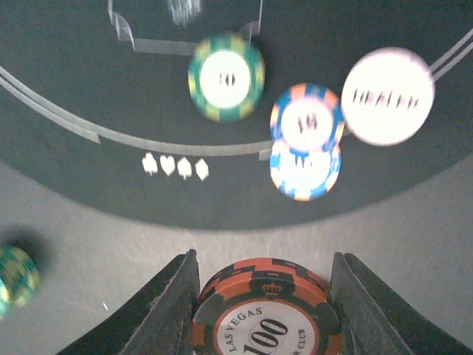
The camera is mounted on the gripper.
From the camera's view, a person staring at the green chip at (227, 66) hears 'look at the blue-white chip at (303, 178)'. Which way do they turn, left or right? Answer: right
If a robot asked for the item further right, in the camera's view, chose wrongly, which did it take, the blue-white chip at (303, 178) or the green chip at (227, 66)? Answer: the green chip
